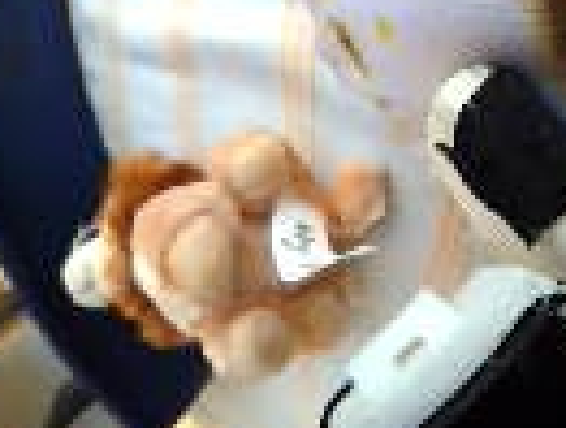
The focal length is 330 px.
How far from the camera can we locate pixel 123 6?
0.478 ft

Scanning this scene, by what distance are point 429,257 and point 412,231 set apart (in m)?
0.013

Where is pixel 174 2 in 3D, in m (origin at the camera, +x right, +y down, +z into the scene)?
(-0.052, -0.089, 0.124)

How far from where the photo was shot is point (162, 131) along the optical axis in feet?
0.561

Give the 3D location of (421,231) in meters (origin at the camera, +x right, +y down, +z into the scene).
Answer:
(0.049, 0.008, 0.115)

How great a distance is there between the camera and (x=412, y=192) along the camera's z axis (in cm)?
10.9

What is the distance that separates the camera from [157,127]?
17.2cm

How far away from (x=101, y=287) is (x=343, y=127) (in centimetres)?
12.4

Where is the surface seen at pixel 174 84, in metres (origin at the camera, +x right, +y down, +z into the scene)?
(-0.054, -0.059, 0.148)

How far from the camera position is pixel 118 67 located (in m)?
0.170

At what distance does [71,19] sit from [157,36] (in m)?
0.107

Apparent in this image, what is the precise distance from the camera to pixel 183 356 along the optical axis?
268mm

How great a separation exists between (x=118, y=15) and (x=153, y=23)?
0.034m

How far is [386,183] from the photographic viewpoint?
0.113 metres

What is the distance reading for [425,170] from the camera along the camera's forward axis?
102mm

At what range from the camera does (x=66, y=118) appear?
0.633ft

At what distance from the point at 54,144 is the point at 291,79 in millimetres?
166
